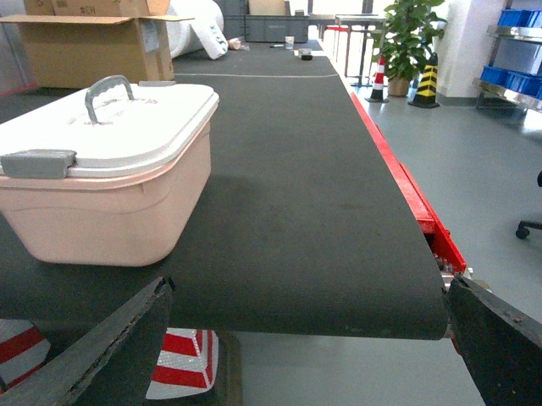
Operator: Is the spot at (148, 301) nearer than 4 cm to the camera or not? Write 1 for yes and 0 for no.
Robot: 0
Operator: Does the spot at (136, 388) appear closer to the camera than the spot at (295, 312) in this picture? Write 1 for yes and 0 for no.
Robot: 1
Operator: Depth to the spot at (110, 107), please.
Robot: 47.8 cm
Operator: How far away from the viewer does the spot at (96, 137) sit?
Robot: 37.1 cm
Operator: How far does the camera sit from the spot at (317, 296)?
Robot: 41.5 cm
